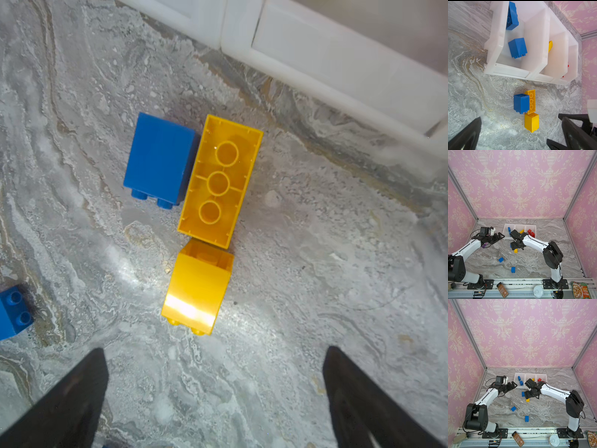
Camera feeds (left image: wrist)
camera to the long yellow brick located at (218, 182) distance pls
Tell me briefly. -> Close to 145mm.
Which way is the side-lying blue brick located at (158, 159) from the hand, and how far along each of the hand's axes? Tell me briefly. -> That's 29mm to the left, 55mm up and 72mm forward.
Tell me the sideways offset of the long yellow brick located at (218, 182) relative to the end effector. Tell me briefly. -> Should be 3mm to the right.
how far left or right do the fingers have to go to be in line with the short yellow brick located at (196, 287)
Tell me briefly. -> 9mm to the left, approximately.
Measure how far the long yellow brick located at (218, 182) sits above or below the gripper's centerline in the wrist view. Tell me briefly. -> 41mm up relative to the gripper axis.
